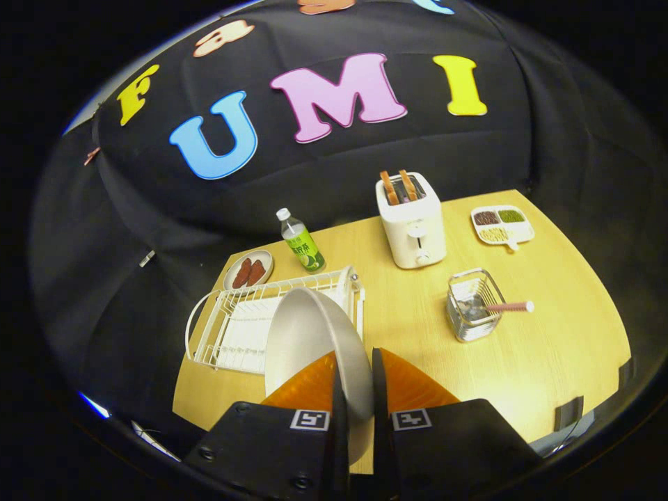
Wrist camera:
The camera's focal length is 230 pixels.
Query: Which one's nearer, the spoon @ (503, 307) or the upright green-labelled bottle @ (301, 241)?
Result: the spoon
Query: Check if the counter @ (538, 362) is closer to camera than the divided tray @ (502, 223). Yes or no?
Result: yes
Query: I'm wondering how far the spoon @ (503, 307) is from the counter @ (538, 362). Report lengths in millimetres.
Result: 153 mm
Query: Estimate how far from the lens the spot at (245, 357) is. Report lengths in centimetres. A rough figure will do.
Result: 46 cm
